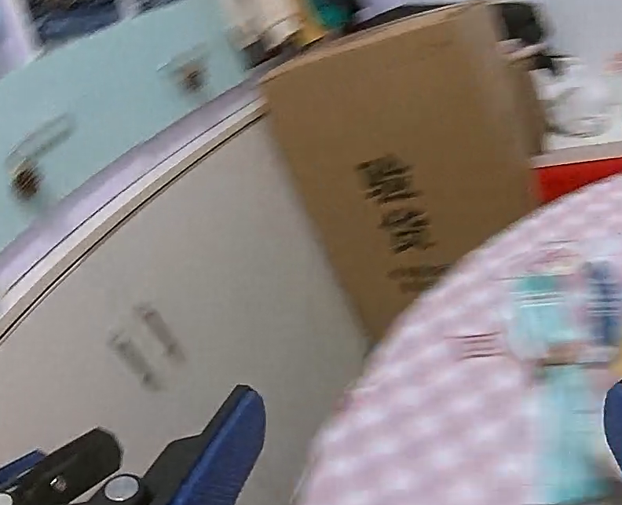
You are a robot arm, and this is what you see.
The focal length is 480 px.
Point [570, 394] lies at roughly 19.9 cm from the camera.
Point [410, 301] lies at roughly 109.1 cm from the camera.
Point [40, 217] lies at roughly 70.4 cm from the camera.
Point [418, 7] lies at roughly 123.3 cm from the camera.
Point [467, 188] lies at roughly 85.8 cm from the camera.
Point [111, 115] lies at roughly 80.8 cm from the camera.
